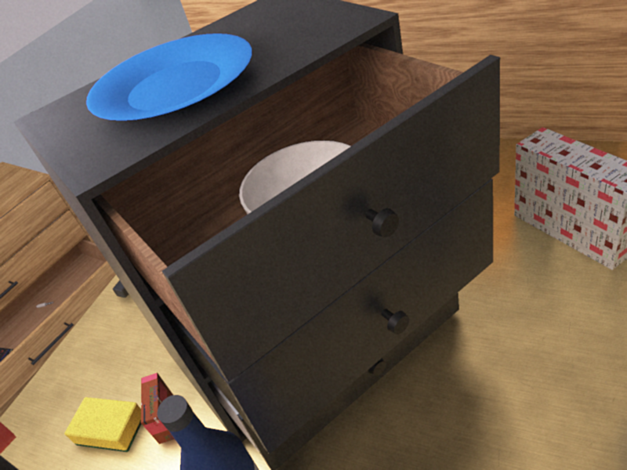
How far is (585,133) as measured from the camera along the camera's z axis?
115.0 centimetres

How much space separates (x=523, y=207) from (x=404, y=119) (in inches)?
23.36

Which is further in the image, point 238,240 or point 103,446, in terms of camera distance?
point 103,446

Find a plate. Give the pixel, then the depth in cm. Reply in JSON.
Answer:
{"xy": [168, 77], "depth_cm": 65.0}

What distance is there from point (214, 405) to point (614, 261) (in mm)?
665

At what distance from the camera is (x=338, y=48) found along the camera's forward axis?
618 mm

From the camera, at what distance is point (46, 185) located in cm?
186.7

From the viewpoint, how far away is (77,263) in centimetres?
213.4

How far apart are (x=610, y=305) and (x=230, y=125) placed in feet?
2.10

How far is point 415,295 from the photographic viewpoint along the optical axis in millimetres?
665

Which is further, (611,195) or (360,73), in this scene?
(611,195)

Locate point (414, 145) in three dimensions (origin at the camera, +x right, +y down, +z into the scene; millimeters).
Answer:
(96, -85, 525)

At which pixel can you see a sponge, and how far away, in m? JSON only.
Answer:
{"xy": [105, 424], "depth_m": 0.858}

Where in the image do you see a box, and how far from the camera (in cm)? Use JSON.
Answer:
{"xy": [150, 405], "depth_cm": 82.9}

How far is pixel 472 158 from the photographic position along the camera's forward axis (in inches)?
23.42

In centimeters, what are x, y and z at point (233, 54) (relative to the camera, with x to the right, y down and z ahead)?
(-9.2, -20.8, 63.5)

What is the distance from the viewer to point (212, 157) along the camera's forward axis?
2.220 ft

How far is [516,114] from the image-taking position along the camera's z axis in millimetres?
1179

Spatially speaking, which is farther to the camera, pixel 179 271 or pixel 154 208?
pixel 154 208

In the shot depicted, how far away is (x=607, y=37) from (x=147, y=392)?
100.6 cm
